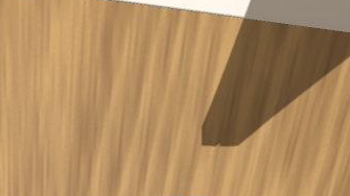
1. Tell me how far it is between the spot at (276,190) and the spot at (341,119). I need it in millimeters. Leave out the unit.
27
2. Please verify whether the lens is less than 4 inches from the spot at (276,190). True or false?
False
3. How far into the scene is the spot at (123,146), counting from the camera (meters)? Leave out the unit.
0.132
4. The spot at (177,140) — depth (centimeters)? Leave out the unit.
13.0
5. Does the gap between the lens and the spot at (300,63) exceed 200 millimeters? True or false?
False
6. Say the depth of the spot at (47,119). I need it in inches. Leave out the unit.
5.1
